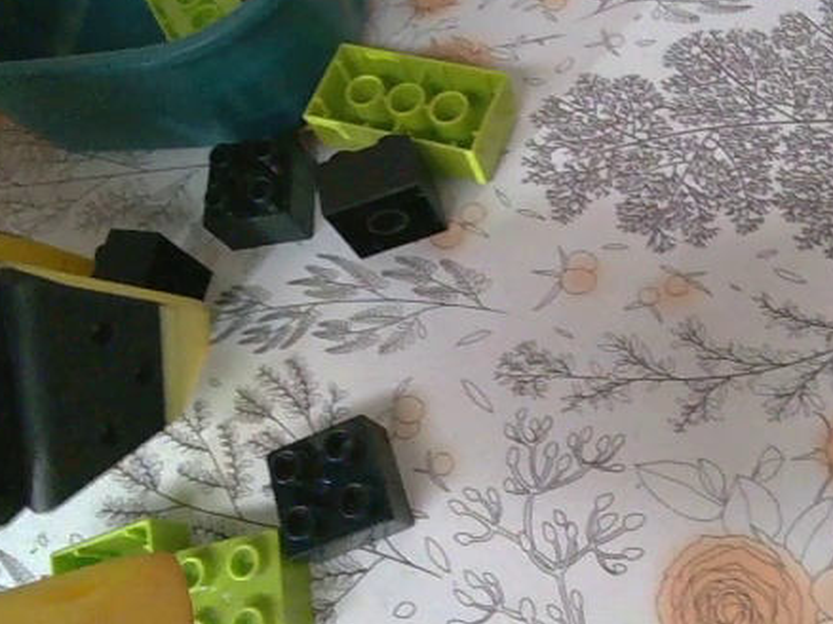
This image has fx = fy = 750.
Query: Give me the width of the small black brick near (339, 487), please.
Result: 3.5 centimeters
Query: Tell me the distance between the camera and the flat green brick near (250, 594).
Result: 19.7 centimeters
